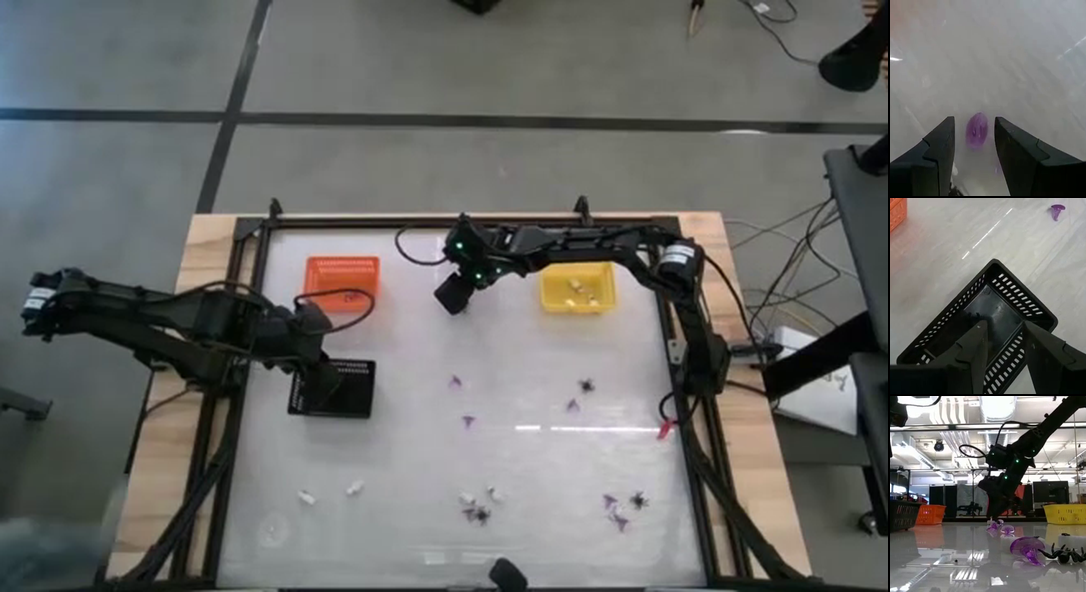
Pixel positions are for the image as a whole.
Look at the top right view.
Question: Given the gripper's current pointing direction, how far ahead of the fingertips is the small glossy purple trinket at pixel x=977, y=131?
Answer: The small glossy purple trinket at pixel x=977, y=131: 0.016m.

